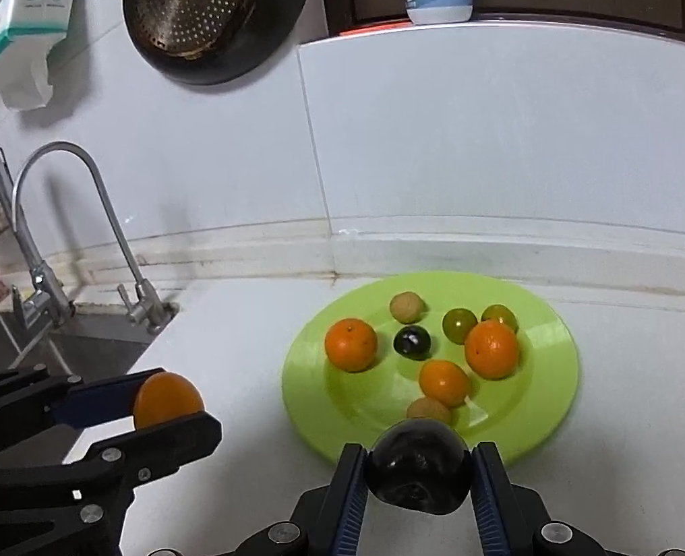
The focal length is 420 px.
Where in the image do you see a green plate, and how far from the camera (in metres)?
(548, 399), 0.232 metres

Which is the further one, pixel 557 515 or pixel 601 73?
pixel 601 73

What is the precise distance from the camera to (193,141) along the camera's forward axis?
43.6 centimetres

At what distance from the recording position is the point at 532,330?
29.4 cm

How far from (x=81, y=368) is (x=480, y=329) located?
0.47m

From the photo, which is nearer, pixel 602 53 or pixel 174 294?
pixel 602 53

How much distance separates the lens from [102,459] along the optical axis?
0.10 m

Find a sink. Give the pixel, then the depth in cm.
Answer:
(76, 345), 50.4 cm

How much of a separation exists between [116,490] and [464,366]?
0.25m

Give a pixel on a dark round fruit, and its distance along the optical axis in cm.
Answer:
(418, 470), 9.6 cm

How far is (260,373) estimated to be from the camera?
33.9 centimetres

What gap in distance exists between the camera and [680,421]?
0.20 meters

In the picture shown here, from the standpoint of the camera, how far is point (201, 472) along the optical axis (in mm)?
261

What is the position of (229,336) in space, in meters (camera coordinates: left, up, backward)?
(0.112, -0.054, -0.396)

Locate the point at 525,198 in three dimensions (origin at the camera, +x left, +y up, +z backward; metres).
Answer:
(-0.163, 0.077, -0.348)

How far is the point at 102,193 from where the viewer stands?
0.39 m

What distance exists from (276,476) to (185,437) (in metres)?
0.14

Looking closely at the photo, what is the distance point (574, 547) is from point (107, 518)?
109mm

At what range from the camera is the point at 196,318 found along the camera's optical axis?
17.43 inches

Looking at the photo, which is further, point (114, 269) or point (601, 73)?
point (114, 269)
